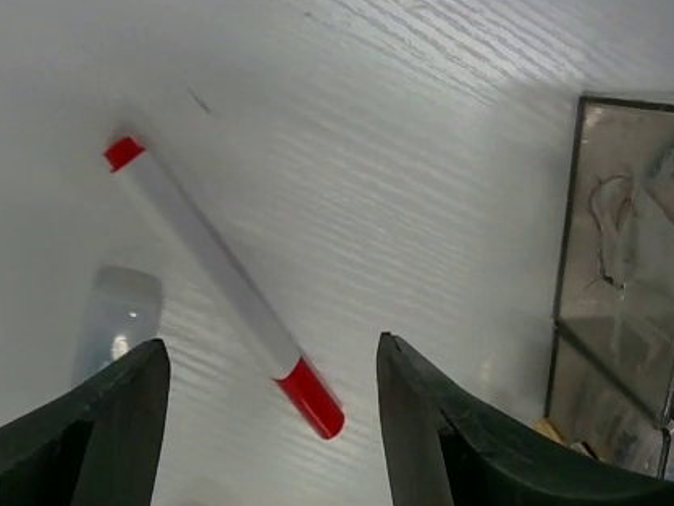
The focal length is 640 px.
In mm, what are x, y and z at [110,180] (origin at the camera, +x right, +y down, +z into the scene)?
(-73, -23, 202)

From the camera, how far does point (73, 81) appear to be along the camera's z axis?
19.2 cm

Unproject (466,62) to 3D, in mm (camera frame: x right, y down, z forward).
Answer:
(40, -59, 202)

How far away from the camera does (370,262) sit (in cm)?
21.9

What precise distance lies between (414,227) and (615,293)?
65mm

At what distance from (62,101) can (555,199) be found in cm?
16.3

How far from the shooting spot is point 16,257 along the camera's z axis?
0.678 ft

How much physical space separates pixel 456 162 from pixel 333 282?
0.06 meters

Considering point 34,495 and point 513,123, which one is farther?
point 513,123

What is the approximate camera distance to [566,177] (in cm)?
21.7

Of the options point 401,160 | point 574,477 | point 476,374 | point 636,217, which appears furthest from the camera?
point 476,374

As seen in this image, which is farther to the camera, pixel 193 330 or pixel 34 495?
pixel 193 330

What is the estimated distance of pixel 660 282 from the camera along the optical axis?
180mm

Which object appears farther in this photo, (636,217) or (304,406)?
(304,406)

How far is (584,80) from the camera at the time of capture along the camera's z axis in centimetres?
20.7

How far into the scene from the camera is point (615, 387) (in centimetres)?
19.9

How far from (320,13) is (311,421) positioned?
13.7 centimetres

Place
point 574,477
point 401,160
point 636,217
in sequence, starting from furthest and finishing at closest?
1. point 401,160
2. point 636,217
3. point 574,477

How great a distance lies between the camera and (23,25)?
0.609 feet

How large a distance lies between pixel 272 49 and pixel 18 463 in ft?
0.49

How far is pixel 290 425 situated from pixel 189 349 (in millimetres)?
47

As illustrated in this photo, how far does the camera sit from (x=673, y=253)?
0.17 meters

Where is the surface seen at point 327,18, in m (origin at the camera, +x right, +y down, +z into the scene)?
(-0.003, -0.071, 0.194)
